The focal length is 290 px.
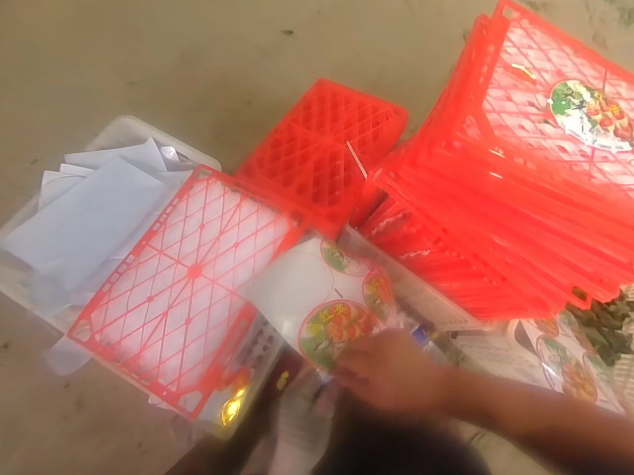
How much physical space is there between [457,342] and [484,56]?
0.841m

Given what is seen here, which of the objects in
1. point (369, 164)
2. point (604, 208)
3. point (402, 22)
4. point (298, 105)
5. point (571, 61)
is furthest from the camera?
point (402, 22)

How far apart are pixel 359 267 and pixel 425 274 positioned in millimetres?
253

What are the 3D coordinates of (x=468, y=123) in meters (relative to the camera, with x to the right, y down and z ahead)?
(0.227, -0.171, 0.428)

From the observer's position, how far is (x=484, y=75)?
1.453 ft

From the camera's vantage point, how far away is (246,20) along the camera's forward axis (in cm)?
168.9

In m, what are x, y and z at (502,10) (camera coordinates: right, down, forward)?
(0.311, -0.381, 0.479)

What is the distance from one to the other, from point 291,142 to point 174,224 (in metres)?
0.363

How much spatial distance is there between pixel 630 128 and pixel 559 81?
142 mm

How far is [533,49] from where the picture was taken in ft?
1.537

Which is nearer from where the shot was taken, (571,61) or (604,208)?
(604,208)

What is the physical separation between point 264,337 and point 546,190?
61.3 cm

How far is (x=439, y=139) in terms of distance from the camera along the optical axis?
434mm

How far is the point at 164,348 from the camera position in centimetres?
51.3

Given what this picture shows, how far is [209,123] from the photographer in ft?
4.367

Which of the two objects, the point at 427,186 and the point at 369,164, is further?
the point at 369,164

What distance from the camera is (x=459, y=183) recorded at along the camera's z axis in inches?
18.84

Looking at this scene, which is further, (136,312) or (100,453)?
(100,453)

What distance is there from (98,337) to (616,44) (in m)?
2.620

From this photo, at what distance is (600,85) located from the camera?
1.543 feet

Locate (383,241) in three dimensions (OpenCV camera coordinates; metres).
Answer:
(0.181, 0.012, 0.775)

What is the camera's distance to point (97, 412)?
906 mm

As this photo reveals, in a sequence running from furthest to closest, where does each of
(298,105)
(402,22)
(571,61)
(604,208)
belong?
(402,22) > (298,105) > (571,61) > (604,208)
